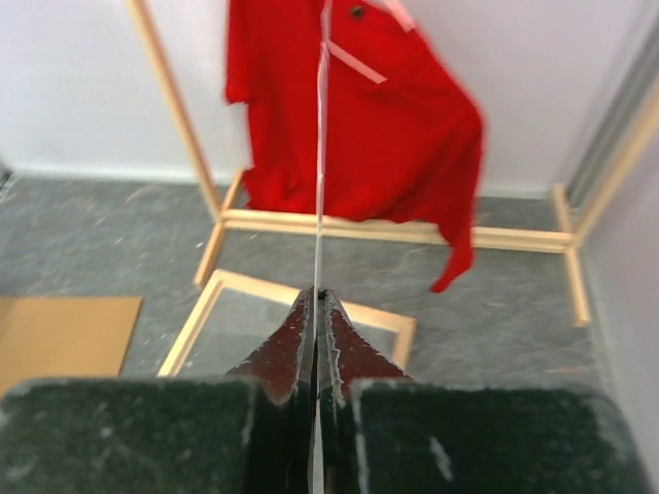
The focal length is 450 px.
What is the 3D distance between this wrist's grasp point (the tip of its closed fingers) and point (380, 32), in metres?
0.383

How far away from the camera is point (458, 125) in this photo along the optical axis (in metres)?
0.443

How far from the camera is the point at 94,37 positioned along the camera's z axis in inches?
27.36

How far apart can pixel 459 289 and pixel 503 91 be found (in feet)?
1.020

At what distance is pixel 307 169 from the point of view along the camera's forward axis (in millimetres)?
713

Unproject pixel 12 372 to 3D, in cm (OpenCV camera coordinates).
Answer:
(-48.7, 19.3, 67.0)

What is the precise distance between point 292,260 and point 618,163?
0.495 meters

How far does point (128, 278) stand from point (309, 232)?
325 millimetres

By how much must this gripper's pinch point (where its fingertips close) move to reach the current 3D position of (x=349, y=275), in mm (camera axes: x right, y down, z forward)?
(37, 30, 588)

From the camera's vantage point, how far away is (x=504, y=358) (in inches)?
25.05

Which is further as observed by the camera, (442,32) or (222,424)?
(442,32)

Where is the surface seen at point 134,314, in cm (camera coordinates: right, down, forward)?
(-31.8, 11.0, 71.7)

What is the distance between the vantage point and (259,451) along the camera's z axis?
1.58 inches

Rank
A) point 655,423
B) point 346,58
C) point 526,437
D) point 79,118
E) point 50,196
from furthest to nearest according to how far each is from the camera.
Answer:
point 50,196 → point 79,118 → point 655,423 → point 346,58 → point 526,437

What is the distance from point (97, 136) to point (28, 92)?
0.132 meters

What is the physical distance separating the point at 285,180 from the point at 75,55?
40.3 cm

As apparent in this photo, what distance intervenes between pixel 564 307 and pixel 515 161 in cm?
26.3

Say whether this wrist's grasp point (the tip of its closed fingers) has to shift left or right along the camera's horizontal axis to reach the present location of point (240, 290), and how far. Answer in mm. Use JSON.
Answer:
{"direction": "left", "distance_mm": 143}

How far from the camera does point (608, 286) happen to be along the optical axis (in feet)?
2.126

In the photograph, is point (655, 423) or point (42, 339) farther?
point (42, 339)

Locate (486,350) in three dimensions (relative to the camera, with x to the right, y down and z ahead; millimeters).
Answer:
(227, 150, 646)

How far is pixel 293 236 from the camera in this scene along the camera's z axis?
0.791m

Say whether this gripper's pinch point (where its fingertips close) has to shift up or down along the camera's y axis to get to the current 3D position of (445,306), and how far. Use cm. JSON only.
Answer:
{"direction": "down", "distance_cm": 7.4}

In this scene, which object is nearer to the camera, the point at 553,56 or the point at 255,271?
the point at 553,56

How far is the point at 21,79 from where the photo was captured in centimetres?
78.0

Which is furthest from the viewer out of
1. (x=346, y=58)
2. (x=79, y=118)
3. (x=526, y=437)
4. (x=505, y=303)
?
(x=79, y=118)

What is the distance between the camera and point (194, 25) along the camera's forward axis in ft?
2.165
